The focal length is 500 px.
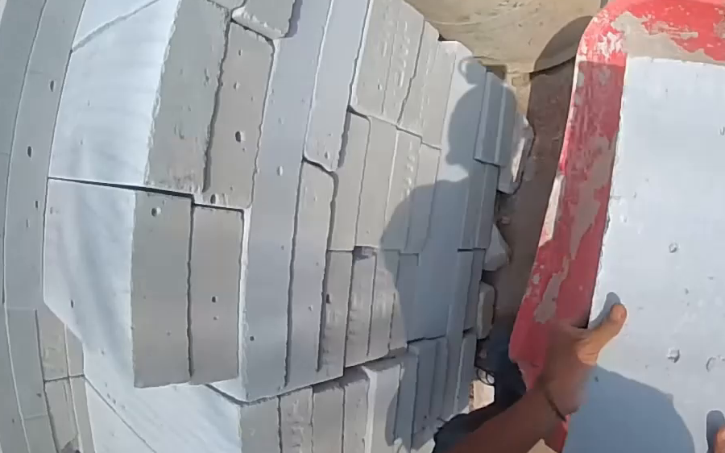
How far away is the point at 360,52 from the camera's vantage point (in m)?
0.676

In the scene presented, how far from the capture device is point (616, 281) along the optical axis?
0.445 metres

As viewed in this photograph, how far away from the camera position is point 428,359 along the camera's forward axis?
3.226ft

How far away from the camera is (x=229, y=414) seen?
0.602 metres

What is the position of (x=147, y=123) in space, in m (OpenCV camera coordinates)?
(-0.213, -0.089, 0.441)

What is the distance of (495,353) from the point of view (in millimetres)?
1232

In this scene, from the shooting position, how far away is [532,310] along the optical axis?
0.756m

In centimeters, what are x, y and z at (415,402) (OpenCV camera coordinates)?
(8.9, 35.4, 95.5)

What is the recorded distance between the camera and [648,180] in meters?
0.423

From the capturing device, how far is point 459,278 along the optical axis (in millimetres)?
1073

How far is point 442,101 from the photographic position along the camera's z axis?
2.972 feet

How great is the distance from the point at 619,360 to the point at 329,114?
465 millimetres

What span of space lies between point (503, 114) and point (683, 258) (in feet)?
2.497

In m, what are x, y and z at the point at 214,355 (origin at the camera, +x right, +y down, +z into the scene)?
(-0.177, 0.147, 0.541)
